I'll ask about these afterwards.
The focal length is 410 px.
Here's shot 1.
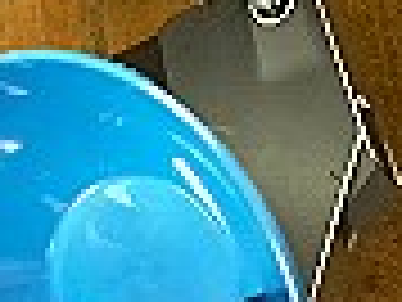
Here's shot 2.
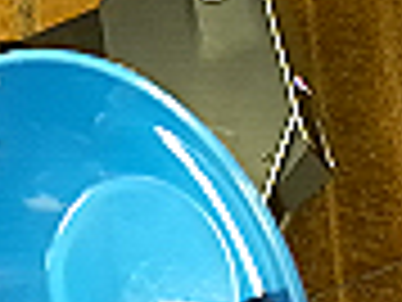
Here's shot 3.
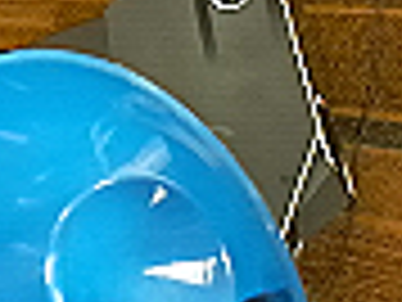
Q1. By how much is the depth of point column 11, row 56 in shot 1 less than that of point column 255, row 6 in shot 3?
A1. 11.2 in

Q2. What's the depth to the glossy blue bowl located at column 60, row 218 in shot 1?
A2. 7.8 in

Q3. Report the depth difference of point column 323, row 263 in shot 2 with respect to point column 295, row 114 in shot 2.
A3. 10.8 in

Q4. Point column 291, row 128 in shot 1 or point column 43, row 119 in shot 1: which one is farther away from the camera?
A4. point column 291, row 128 in shot 1

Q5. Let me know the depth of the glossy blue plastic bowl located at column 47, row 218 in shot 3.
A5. 7.2 in

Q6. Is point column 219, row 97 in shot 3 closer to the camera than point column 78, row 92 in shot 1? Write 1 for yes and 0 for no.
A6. 0

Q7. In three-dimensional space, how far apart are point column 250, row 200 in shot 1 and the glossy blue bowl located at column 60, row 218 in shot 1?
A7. 4.0 in

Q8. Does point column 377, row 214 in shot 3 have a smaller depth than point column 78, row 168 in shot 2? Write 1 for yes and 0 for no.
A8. 0

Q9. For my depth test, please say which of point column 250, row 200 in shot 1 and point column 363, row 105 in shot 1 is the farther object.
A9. point column 363, row 105 in shot 1

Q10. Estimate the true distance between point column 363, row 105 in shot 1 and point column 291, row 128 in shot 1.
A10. 4.2 in

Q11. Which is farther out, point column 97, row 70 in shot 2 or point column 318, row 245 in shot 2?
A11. point column 318, row 245 in shot 2

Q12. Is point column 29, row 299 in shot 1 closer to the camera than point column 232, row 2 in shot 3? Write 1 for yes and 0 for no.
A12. 1

